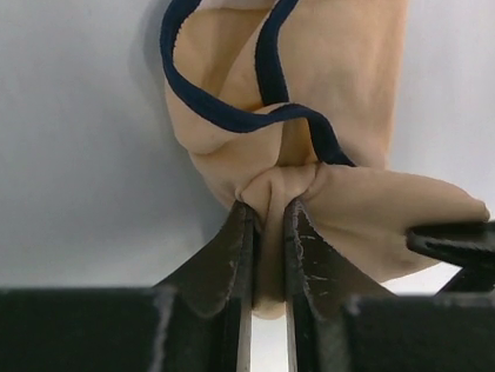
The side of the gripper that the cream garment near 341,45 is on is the right.
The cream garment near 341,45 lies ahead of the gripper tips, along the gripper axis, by 43 millimeters.
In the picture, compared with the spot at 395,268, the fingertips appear higher.
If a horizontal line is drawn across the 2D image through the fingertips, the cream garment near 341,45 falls above it.
